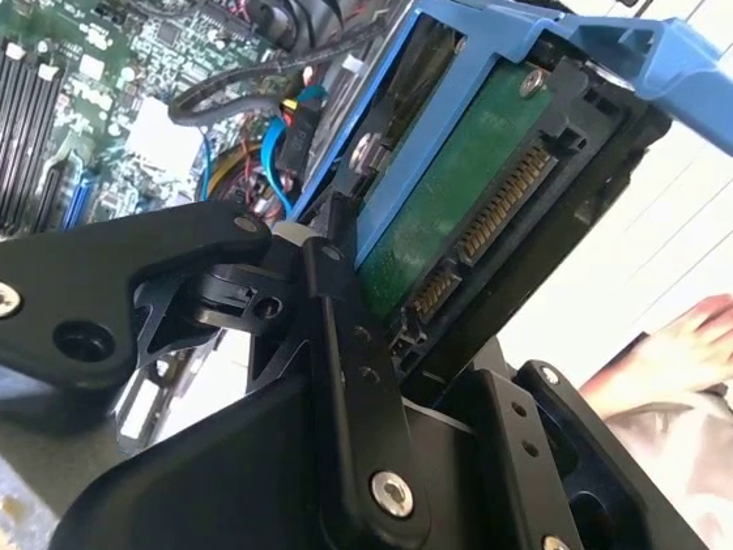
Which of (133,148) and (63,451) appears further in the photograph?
(133,148)

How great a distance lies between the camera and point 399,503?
6.6 centimetres

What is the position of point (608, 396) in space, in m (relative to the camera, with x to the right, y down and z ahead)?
(0.305, 0.153, 0.658)

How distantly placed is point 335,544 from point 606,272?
1.430 ft

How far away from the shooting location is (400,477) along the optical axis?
69mm

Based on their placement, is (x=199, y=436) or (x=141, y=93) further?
(x=141, y=93)

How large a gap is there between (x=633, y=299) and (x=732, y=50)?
0.21 metres

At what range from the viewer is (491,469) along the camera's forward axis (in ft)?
0.28

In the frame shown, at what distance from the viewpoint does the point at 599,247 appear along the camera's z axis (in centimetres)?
42.9

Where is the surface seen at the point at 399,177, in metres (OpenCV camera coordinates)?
(0.008, -0.024, 0.127)

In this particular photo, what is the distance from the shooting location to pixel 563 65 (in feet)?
0.30

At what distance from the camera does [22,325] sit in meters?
0.06

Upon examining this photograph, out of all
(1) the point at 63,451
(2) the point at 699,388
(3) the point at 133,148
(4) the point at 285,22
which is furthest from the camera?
(2) the point at 699,388

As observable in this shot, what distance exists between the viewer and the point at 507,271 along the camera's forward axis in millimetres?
99

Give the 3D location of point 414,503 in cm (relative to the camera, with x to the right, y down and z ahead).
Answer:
(0.6, 2.9, 6.7)

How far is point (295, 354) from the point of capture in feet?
0.31

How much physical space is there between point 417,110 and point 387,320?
65mm

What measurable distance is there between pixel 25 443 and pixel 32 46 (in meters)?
0.36

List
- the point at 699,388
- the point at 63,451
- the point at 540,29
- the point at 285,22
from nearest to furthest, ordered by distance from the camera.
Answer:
the point at 63,451 → the point at 540,29 → the point at 285,22 → the point at 699,388

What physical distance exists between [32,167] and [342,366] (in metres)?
0.38

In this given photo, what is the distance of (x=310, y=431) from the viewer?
0.08 meters

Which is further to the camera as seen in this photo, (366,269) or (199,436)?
(366,269)

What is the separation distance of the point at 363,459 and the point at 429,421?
0.097 feet
